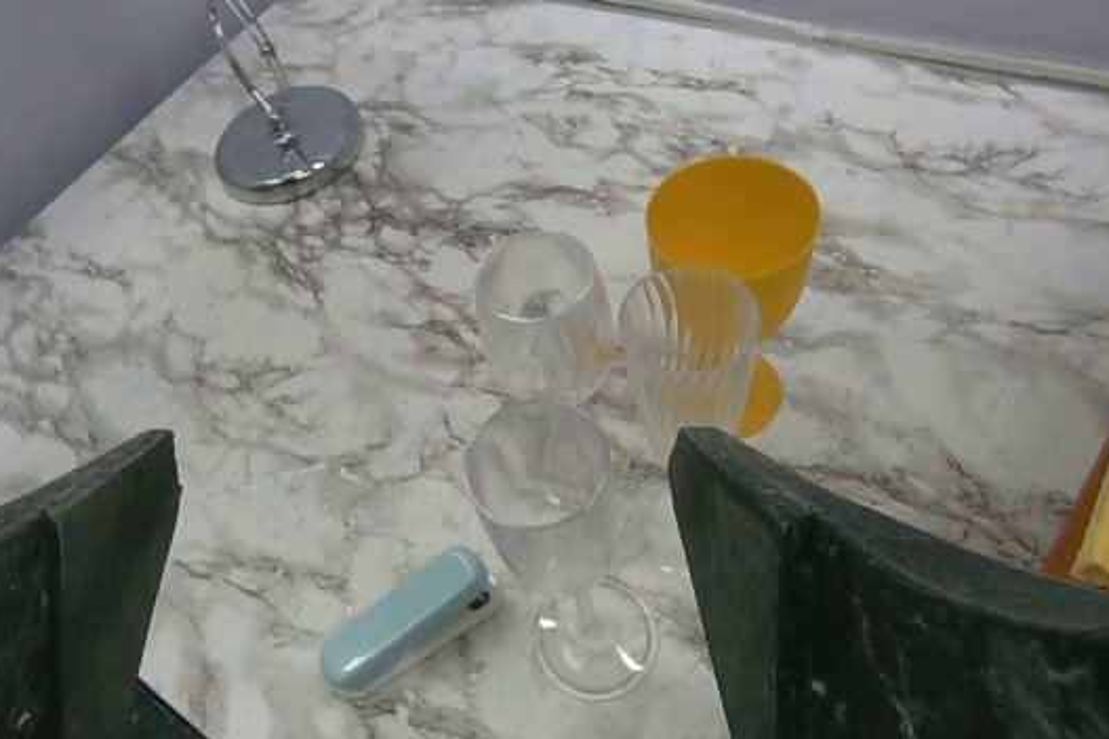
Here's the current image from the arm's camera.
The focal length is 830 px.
Q: To protect a centred gripper from the yellow goblet, on which side should a bumper pad go, right or left?
A: right
Q: Hooking the yellow goblet and towing it rightward across the picture would take it which way, away from the centre or toward the centre?
A: away from the centre
